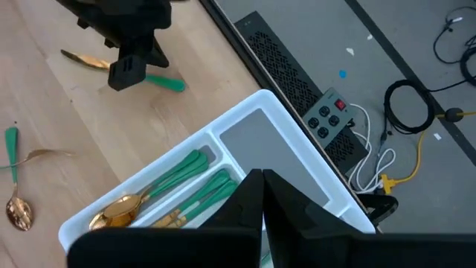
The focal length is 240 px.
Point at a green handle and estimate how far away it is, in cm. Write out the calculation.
Pixel: (220, 178)
Endpoints: (180, 210), (227, 172)
Apparent size = sqrt((227 - 180)^2 + (210 - 172)^2) = 60 px
Real size: about 9.9 cm
Depth = focal length * real size / apparent size = 240 * 9.9 / 60 = 39.6 cm
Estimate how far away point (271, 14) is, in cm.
149.2
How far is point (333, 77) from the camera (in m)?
1.455
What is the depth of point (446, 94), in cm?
152.6
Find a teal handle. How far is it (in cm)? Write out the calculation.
Pixel: (217, 197)
Endpoints: (188, 220), (235, 183)
Apparent size = sqrt((235 - 188)^2 + (220 - 183)^2) = 60 px
Real size: about 9.8 cm
Depth = focal length * real size / apparent size = 240 * 9.8 / 60 = 39.2 cm
